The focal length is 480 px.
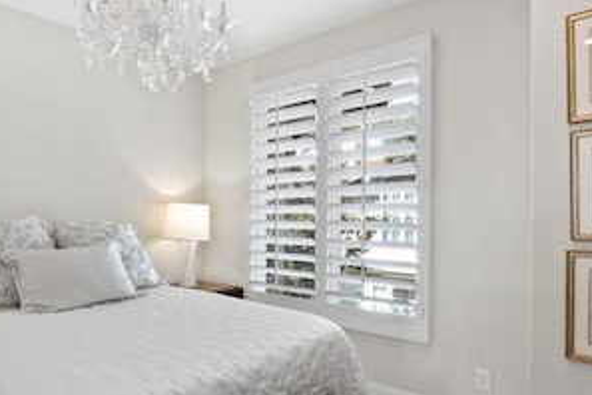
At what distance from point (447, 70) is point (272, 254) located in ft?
5.98

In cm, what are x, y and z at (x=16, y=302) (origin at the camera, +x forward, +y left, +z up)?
(235, 151, -56)

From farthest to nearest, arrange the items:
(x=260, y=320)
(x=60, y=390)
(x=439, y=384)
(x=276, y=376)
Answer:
(x=439, y=384), (x=260, y=320), (x=276, y=376), (x=60, y=390)

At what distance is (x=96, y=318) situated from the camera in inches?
85.3

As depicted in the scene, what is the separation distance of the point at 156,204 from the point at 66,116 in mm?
1028

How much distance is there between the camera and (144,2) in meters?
2.09

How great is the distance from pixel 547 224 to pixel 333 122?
161cm

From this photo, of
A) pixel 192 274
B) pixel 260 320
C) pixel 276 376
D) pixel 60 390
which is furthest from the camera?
pixel 192 274

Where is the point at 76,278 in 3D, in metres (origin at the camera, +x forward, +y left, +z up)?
(2.42, 1.20, -0.44)

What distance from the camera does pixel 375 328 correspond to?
334cm

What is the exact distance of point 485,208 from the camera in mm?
3013

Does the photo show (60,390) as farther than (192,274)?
No

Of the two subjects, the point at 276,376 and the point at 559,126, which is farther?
the point at 559,126

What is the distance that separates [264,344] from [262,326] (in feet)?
0.85

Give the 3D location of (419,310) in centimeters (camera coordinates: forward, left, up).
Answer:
(318, -76, -74)

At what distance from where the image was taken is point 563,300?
2392 mm

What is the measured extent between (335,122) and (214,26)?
144 cm

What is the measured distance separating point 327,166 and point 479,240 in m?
1.14

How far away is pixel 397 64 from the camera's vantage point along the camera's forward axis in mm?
3324

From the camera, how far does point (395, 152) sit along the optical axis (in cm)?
330

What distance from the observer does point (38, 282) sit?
7.61 ft

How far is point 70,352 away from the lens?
1.63 metres

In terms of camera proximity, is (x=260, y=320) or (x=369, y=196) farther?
(x=369, y=196)
